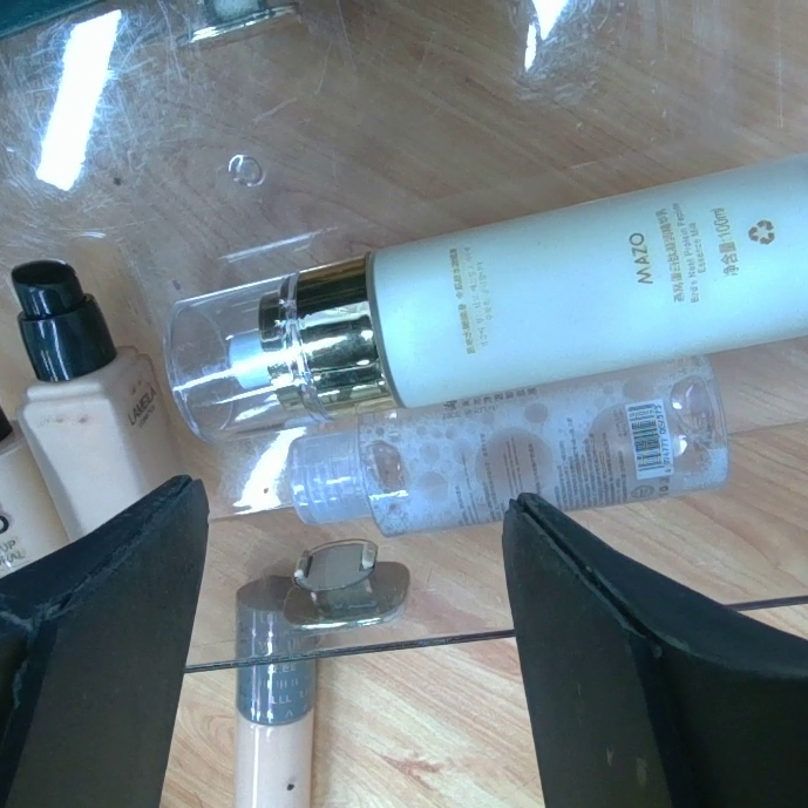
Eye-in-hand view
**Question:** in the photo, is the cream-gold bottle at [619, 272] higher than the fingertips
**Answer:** yes

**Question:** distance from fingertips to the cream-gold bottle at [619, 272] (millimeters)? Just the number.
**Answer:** 81

